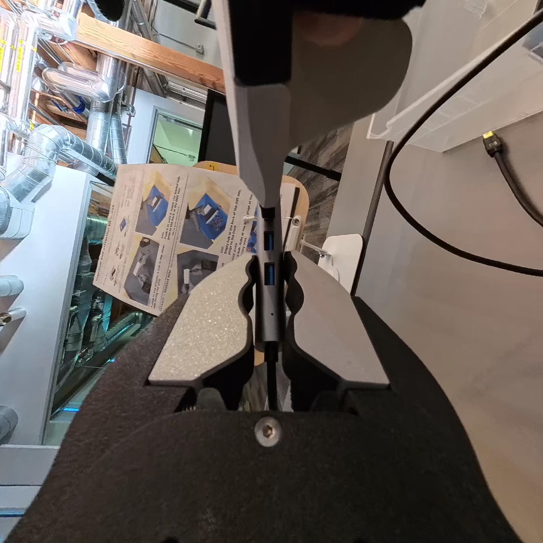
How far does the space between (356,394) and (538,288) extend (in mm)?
225

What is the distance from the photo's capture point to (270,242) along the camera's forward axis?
0.124 m

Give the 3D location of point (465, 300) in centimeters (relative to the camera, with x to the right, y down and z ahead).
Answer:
(19.6, 2.9, 23.0)

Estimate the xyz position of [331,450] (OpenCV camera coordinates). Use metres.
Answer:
(0.012, 0.037, 0.047)

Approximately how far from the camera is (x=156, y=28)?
3928 millimetres

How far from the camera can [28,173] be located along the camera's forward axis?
2.011 metres

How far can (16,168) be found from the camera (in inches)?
78.80

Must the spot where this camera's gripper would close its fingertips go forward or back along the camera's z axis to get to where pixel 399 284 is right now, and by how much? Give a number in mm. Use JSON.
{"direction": "forward", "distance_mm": 174}

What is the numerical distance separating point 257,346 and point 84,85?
3.611 m

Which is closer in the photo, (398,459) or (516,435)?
(398,459)

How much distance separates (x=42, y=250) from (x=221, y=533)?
10.506ft

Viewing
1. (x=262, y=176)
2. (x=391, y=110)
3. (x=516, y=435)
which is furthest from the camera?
(x=391, y=110)

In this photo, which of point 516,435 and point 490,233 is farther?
point 490,233

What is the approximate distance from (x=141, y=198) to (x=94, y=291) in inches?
167.25

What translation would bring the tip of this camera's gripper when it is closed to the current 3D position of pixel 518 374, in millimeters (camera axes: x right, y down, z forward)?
(197, 90, 37)

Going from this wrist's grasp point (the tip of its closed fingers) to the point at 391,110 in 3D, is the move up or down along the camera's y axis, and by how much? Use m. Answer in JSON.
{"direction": "up", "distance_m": 0.193}

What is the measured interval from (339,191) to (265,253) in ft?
1.667

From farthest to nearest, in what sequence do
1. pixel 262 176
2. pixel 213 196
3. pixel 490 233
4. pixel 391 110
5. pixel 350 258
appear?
1. pixel 350 258
2. pixel 213 196
3. pixel 391 110
4. pixel 490 233
5. pixel 262 176

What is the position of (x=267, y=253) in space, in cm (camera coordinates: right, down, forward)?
(-0.2, -1.0, 12.0)

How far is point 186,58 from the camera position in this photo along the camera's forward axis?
2364 mm

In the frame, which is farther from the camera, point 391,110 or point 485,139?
point 391,110

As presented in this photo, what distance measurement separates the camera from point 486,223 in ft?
0.747

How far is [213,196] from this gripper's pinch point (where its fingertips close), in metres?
0.310

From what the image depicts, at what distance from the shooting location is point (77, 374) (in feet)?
13.049

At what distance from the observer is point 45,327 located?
2.340 meters

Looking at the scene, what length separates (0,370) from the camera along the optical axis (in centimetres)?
229.9

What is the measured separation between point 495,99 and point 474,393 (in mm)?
259
